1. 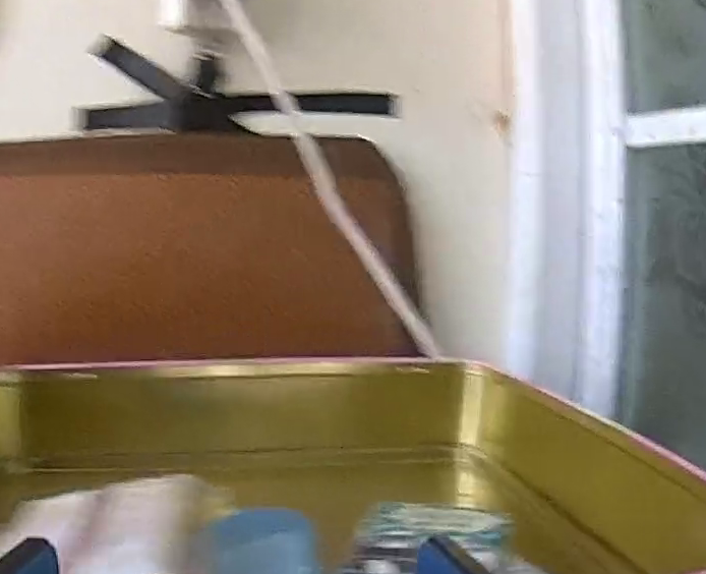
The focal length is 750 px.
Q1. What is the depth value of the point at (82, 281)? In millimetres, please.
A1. 451 millimetres

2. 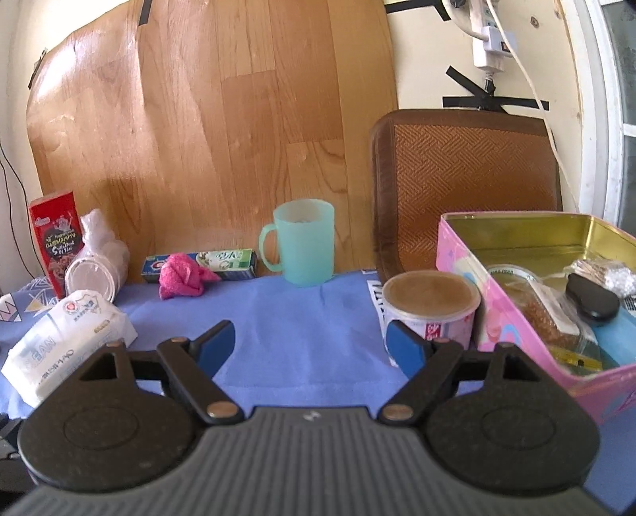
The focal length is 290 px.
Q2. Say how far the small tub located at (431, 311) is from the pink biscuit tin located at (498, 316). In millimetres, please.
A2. 51 millimetres

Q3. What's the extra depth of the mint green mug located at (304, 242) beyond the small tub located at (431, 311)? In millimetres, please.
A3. 159 millimetres

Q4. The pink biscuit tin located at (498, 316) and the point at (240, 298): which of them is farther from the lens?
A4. the point at (240, 298)

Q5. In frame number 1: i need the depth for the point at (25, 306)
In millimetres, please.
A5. 441 millimetres

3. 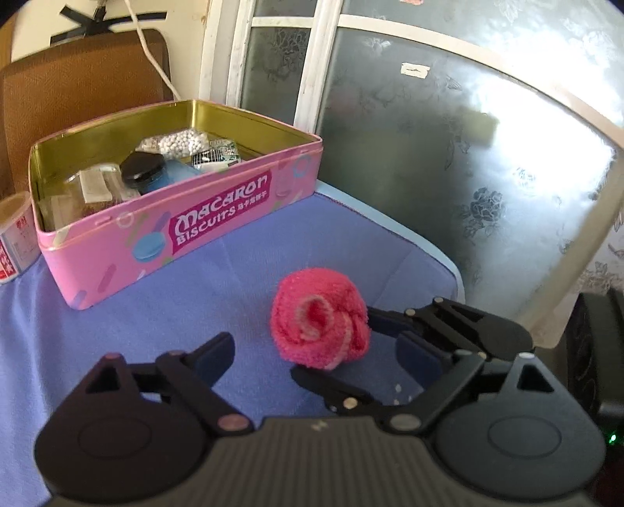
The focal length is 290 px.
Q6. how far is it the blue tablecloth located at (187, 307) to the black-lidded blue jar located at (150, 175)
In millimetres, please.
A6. 129 millimetres

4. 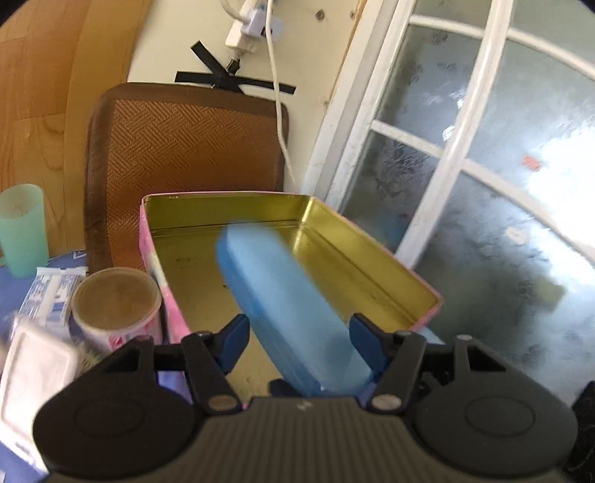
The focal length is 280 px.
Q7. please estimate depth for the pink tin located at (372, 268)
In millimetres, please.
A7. 401 millimetres

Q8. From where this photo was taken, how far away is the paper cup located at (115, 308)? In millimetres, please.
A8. 178 millimetres

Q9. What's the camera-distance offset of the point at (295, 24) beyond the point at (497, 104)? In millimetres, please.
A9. 52 millimetres

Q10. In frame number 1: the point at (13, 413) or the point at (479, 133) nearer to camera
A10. the point at (13, 413)

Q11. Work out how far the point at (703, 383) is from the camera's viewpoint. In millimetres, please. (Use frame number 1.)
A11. 445 millimetres

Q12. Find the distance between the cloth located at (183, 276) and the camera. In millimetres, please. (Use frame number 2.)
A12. 362 millimetres

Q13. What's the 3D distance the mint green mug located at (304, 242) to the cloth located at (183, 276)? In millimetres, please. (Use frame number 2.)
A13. 164 millimetres

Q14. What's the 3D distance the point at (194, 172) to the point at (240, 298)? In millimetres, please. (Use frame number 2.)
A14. 219 millimetres

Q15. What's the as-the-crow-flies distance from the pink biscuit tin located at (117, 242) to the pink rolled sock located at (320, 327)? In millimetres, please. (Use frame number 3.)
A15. 140 millimetres

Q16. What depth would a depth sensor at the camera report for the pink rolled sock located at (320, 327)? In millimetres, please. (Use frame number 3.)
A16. 151 millimetres

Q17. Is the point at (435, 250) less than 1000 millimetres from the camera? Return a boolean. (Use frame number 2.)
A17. true

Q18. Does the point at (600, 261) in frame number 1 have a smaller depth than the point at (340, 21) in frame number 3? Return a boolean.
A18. false

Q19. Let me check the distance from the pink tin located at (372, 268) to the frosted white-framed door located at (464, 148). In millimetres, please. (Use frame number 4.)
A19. 241 millimetres

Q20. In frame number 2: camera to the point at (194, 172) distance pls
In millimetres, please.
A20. 430 millimetres

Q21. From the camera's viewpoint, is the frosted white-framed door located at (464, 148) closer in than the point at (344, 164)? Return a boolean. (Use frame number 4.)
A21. true

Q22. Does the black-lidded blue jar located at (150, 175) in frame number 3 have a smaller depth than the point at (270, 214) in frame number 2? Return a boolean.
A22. true

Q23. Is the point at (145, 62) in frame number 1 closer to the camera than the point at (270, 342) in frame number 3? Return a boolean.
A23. false

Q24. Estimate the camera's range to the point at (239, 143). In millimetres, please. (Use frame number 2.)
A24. 409 millimetres

